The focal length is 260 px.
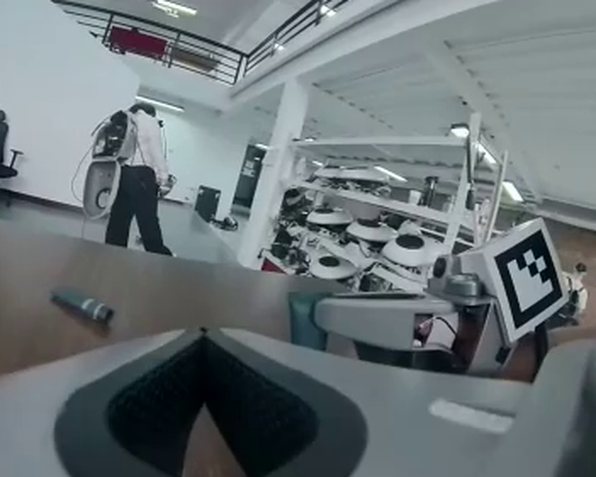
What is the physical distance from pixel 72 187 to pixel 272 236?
264.0 cm

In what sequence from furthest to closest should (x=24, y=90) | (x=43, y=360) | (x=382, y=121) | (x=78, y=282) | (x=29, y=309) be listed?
(x=382, y=121) > (x=24, y=90) > (x=78, y=282) > (x=29, y=309) > (x=43, y=360)

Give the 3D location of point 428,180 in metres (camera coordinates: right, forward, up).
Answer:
(0.804, 1.579, 0.323)

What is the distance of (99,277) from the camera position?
0.388m

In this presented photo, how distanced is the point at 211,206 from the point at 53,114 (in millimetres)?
3995

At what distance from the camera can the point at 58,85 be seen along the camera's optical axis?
6.004 ft

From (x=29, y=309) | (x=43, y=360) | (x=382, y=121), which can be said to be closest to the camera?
(x=43, y=360)

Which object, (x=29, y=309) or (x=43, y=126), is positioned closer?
(x=29, y=309)

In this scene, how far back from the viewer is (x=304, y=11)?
2.914 metres

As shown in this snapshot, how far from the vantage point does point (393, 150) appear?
77.08 inches

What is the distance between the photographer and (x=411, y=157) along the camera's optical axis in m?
2.036

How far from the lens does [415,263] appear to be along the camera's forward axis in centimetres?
156.6

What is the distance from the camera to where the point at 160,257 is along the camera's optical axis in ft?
1.990

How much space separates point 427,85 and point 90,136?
13.301ft

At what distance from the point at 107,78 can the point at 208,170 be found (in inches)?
131.81

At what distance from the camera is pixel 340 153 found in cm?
265.2

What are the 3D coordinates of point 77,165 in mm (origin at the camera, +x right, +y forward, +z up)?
(-2704, 2311, 887)

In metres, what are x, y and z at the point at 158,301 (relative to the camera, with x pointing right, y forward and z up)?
(-0.243, 0.418, -0.123)

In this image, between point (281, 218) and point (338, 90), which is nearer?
point (281, 218)

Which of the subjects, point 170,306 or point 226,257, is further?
point 226,257

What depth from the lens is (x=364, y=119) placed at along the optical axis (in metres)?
4.144

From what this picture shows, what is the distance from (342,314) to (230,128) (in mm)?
6019

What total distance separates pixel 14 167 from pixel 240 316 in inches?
143.17
